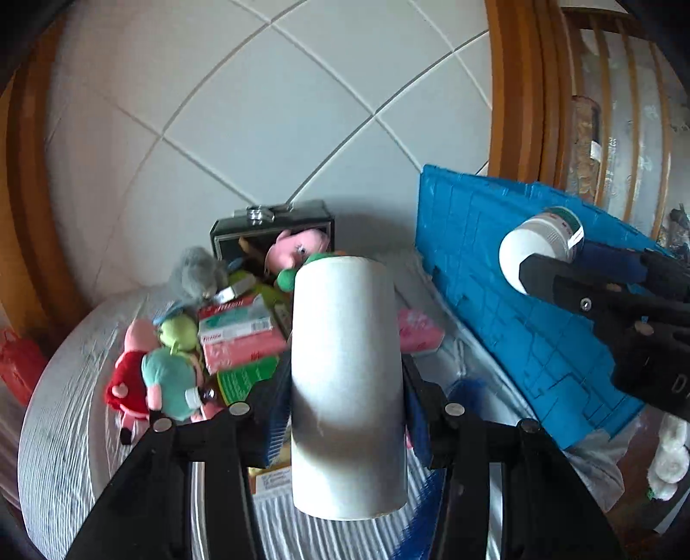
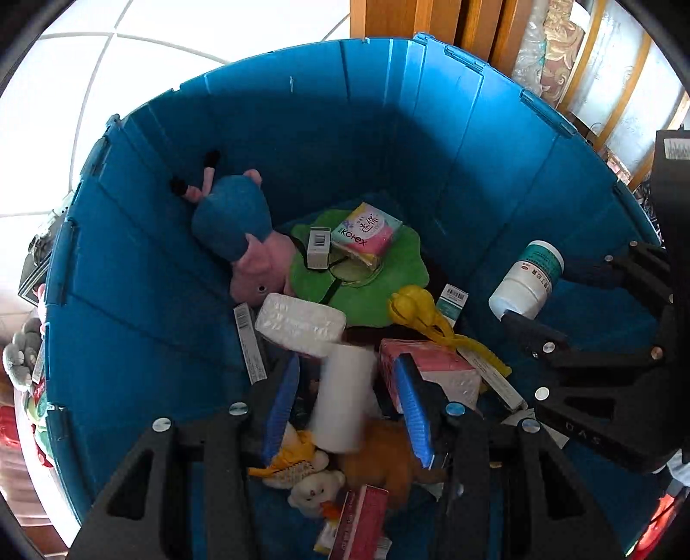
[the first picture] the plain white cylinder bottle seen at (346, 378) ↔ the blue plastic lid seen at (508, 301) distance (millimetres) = 320
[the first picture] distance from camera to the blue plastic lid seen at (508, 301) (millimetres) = 316
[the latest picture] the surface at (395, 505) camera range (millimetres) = 186
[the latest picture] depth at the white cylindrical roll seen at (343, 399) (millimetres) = 210
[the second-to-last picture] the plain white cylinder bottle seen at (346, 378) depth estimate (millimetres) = 89
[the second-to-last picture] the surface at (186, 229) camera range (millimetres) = 602
